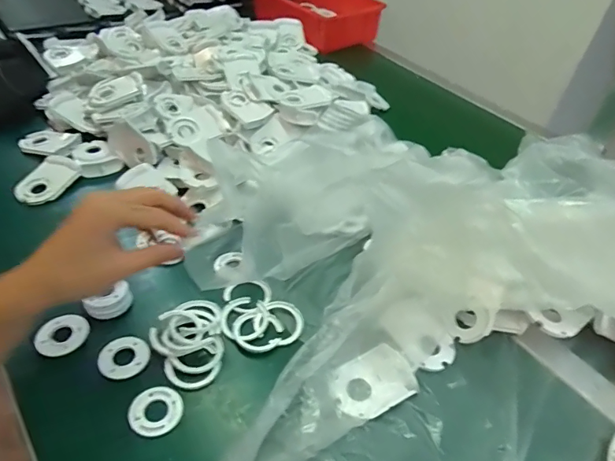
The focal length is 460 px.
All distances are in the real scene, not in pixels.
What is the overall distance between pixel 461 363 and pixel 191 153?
43.3cm

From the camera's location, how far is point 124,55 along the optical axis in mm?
847

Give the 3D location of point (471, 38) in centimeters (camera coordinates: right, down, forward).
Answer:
(65.9, -77.1, 183.3)

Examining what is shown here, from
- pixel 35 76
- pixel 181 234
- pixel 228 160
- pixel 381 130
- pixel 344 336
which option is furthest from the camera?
pixel 35 76

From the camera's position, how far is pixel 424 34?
1.817m

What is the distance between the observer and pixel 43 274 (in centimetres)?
34.6

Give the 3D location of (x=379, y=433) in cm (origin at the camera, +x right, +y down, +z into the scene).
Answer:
(6.5, 18.1, 40.6)

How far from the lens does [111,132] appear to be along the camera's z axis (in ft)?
2.212

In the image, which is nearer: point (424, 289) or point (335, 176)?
point (424, 289)

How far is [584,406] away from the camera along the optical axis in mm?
440

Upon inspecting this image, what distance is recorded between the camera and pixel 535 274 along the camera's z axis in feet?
1.630

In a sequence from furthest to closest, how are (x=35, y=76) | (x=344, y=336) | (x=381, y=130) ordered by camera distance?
(x=35, y=76) > (x=381, y=130) > (x=344, y=336)

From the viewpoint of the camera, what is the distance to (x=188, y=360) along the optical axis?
43.9cm

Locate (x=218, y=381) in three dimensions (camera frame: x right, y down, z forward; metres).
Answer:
(-0.084, 0.144, 0.432)

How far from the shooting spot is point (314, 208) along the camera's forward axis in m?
0.566

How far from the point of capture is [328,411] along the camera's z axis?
0.417 metres

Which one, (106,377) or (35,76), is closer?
(106,377)

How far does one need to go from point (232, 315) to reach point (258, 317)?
2.8 cm

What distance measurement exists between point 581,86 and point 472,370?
3.450 feet

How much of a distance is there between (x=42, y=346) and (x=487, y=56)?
1935 millimetres

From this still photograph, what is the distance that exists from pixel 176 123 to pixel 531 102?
1.826 meters

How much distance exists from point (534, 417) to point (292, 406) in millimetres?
226

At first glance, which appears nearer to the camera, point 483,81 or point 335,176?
point 335,176
